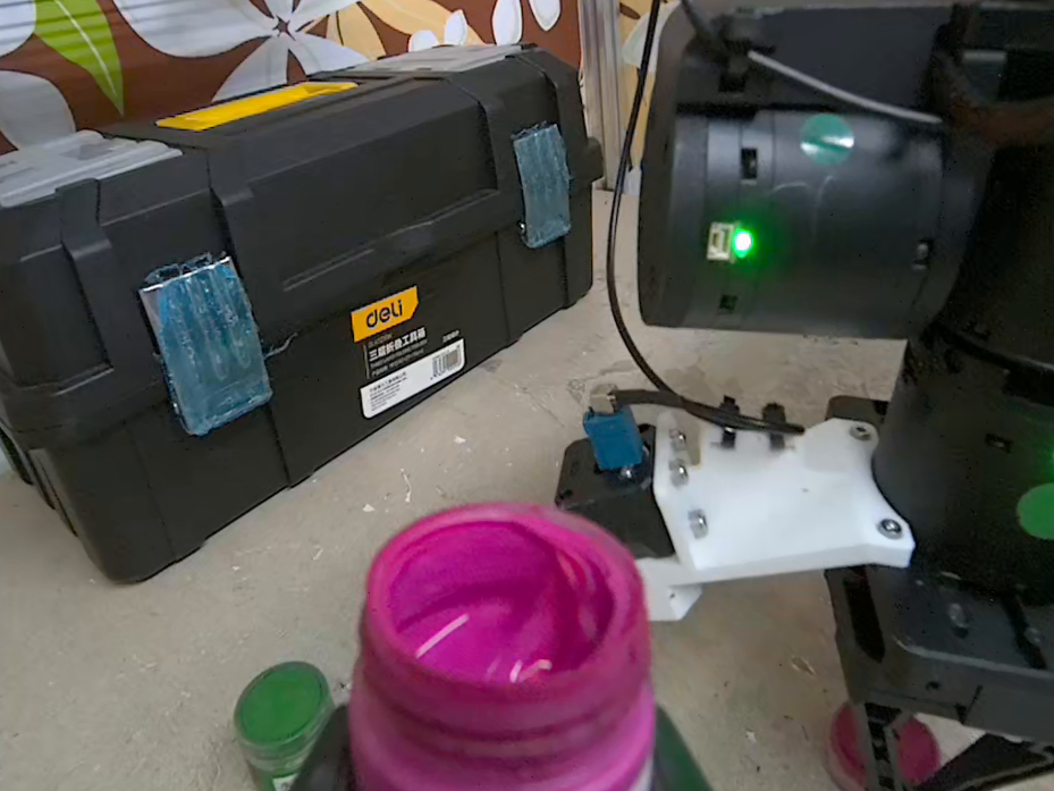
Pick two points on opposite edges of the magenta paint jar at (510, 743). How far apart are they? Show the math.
Real size ≈ 2.9 cm
Edges: (352, 743), (652, 743)
Size in pixels = 652 − 352 = 300 px
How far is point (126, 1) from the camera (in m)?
0.53
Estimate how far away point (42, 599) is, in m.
0.39
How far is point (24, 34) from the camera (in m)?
0.50
